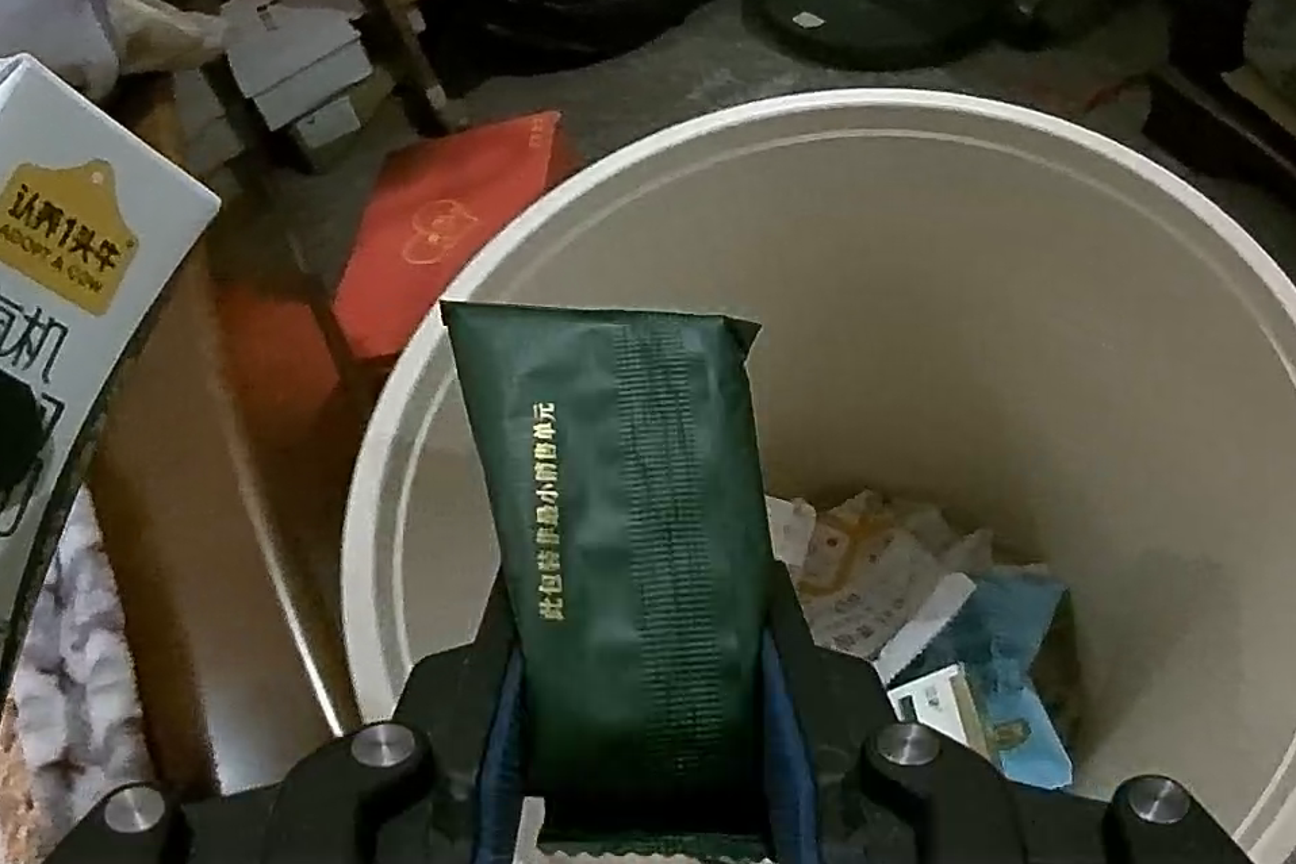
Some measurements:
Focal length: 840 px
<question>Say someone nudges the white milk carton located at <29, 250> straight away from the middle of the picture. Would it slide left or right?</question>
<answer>Left</answer>
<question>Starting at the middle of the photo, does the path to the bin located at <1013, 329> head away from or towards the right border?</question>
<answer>Towards</answer>
